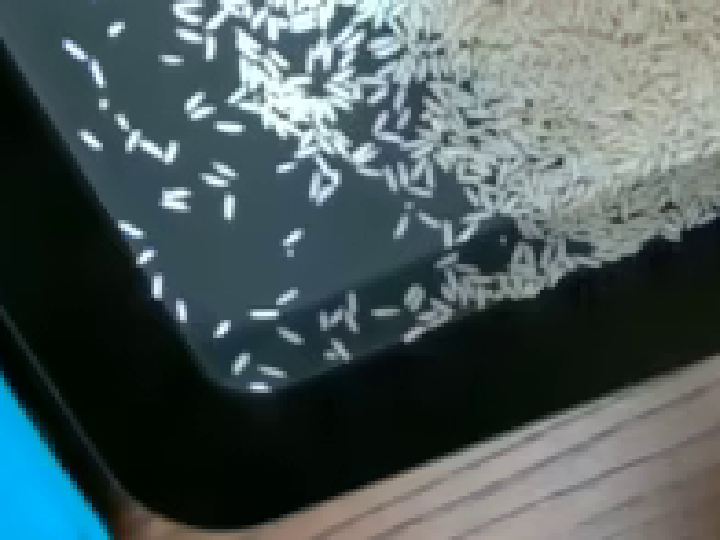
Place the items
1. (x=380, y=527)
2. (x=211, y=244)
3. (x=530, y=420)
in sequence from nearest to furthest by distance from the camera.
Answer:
1. (x=530, y=420)
2. (x=211, y=244)
3. (x=380, y=527)

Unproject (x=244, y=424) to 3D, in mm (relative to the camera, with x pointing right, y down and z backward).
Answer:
(-28, 38, -310)

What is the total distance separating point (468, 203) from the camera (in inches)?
11.08

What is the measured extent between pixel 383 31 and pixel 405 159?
0.103ft

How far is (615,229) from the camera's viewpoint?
280mm

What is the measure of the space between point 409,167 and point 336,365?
0.188 ft

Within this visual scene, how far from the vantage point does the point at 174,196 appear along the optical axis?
29.1 centimetres

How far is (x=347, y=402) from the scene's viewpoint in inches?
11.93

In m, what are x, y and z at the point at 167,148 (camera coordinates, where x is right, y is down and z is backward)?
(-0.045, -0.029, -0.286)

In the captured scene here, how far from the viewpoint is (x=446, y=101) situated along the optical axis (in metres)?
0.271

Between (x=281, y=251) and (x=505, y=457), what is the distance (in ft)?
0.263

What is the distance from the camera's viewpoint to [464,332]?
0.970 ft

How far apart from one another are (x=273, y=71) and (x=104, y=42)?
3.9 cm

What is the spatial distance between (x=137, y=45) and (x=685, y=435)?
0.166 m

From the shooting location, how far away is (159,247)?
0.978ft

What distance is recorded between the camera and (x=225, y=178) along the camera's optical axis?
0.287m

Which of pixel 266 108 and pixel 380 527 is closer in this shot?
pixel 266 108

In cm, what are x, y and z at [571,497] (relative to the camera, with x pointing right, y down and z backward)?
(5.6, 5.9, -31.7)

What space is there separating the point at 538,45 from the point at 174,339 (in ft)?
0.386

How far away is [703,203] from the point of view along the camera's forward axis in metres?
0.275

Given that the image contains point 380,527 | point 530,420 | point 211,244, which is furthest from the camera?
point 380,527

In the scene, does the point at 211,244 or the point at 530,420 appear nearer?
the point at 530,420
